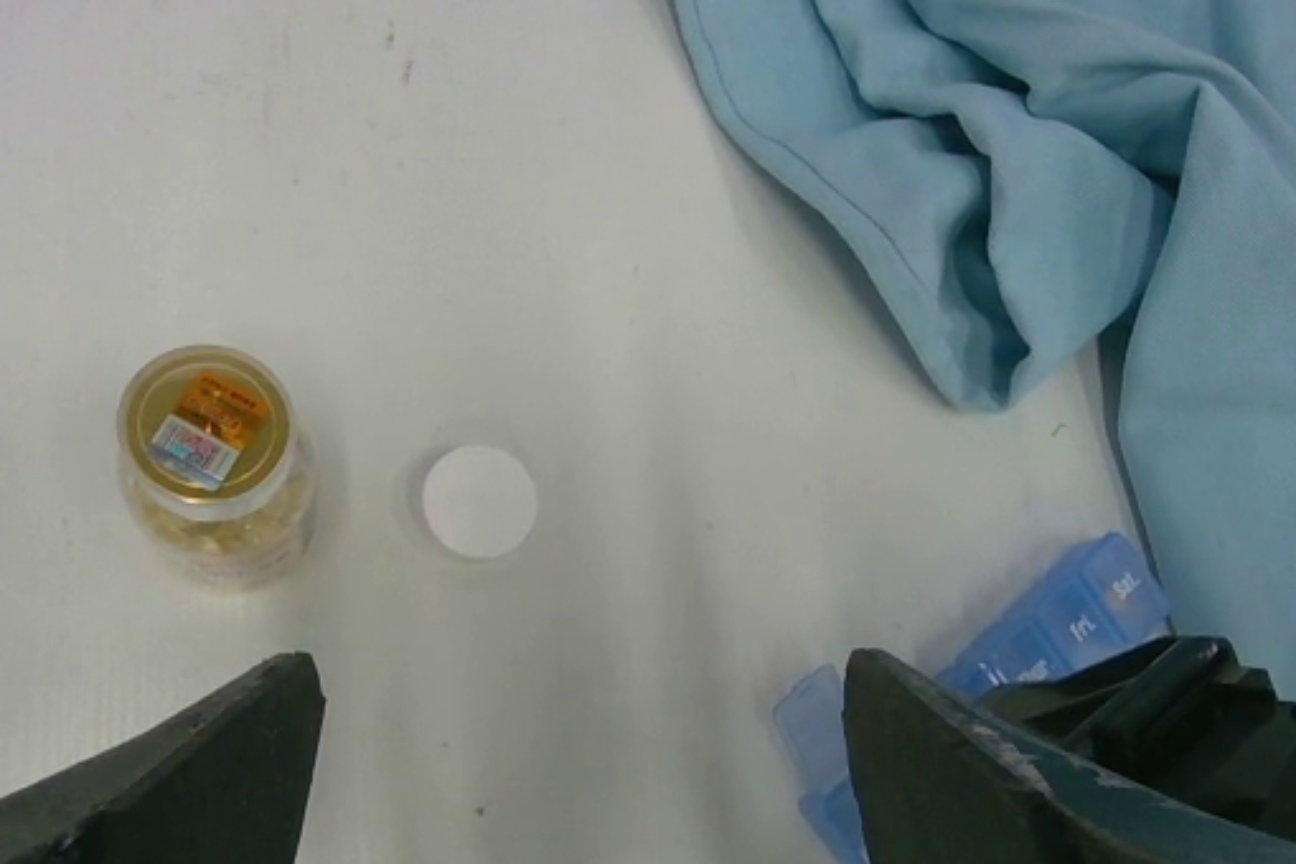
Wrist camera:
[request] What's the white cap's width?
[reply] 40 millimetres, roughly.
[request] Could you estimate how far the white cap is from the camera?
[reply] Roughly 339 millimetres.
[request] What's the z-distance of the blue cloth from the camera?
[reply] 373 millimetres, roughly.
